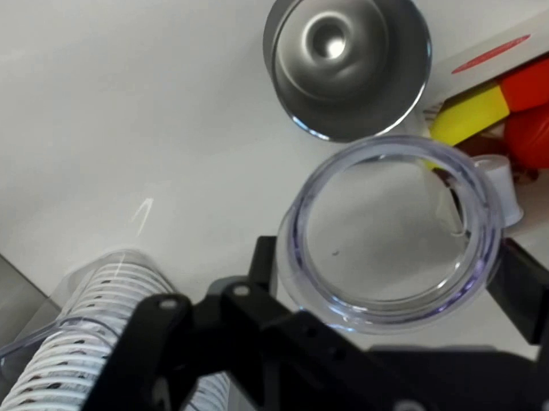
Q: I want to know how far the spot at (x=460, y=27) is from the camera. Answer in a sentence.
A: The camera is 292 mm from the spot at (x=460, y=27).
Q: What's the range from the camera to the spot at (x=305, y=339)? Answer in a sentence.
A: It's roughly 89 mm from the lens.
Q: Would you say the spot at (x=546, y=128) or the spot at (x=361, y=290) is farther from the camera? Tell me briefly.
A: Farther: the spot at (x=361, y=290)
